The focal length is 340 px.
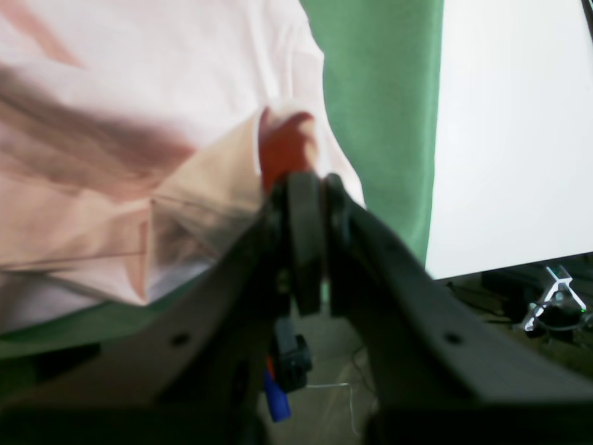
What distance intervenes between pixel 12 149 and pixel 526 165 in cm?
40.9

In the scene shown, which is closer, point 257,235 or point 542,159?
point 257,235

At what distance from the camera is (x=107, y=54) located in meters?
0.203

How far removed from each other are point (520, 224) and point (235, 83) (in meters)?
0.303

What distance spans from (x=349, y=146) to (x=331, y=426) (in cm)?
116.6

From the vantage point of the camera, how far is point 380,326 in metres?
0.075

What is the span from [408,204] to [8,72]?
0.264m

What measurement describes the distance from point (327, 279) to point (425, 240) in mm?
209

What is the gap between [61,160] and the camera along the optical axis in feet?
0.660

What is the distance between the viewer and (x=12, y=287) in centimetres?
20.1

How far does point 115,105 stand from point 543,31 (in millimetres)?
385

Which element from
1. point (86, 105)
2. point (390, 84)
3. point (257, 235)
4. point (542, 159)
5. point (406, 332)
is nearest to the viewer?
point (406, 332)

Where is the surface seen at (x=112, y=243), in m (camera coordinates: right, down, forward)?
(-0.110, 0.013, 0.212)

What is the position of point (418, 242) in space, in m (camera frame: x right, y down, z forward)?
(0.102, 0.017, 0.277)

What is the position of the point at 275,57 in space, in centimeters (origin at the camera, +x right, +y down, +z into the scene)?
(-1.4, -11.3, 23.4)

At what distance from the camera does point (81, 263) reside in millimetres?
207

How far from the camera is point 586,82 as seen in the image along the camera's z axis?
0.347 metres

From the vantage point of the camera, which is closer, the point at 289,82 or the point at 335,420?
the point at 289,82

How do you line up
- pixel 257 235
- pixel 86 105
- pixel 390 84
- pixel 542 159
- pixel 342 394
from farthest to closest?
pixel 342 394
pixel 542 159
pixel 390 84
pixel 86 105
pixel 257 235

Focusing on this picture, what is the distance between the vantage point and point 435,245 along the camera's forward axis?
11.65 inches

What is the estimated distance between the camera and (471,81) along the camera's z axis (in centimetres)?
29.1

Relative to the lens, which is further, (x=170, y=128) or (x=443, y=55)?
(x=443, y=55)

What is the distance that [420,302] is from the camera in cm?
6.5
